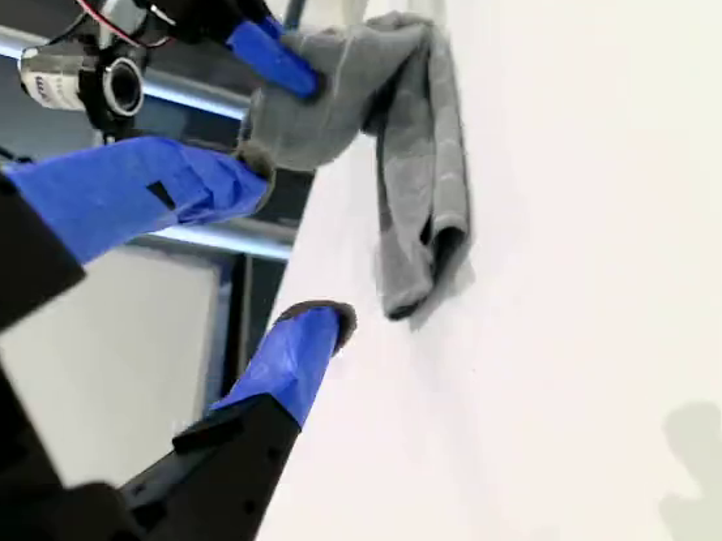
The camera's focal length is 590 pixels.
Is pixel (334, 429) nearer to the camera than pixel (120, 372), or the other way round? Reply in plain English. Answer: Pixel (334, 429), by the look of it.
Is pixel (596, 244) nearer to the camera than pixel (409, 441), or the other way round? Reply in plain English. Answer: Pixel (596, 244), by the look of it.
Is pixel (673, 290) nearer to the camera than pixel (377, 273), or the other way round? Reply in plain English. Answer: Pixel (673, 290), by the look of it.
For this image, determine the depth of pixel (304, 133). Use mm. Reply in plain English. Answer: The depth is 442 millimeters.
